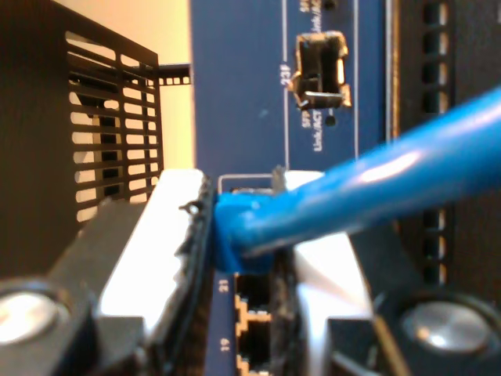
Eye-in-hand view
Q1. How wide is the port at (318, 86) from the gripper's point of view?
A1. 1.0 cm

